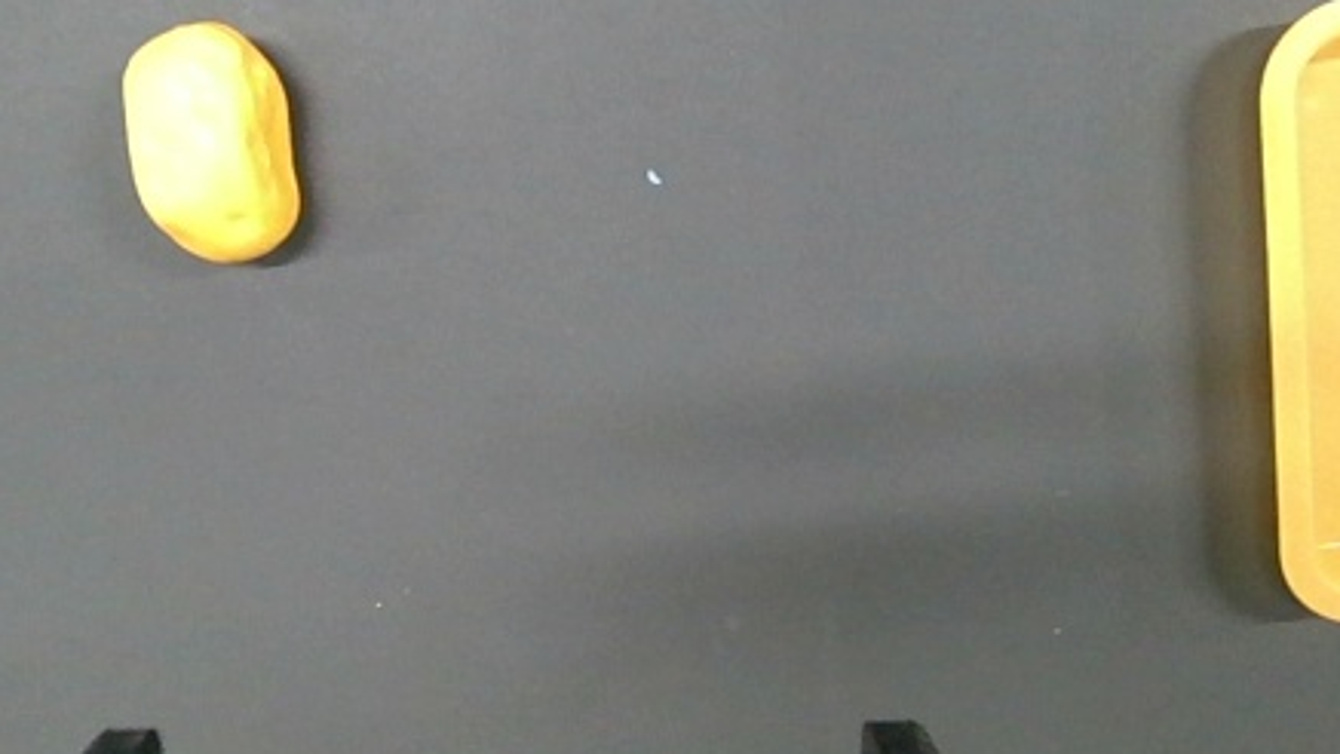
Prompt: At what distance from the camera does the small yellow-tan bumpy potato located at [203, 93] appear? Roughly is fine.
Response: 0.45 metres

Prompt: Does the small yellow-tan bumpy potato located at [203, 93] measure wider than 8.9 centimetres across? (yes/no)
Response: no

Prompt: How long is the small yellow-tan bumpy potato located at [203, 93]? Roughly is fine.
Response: 0.09 metres

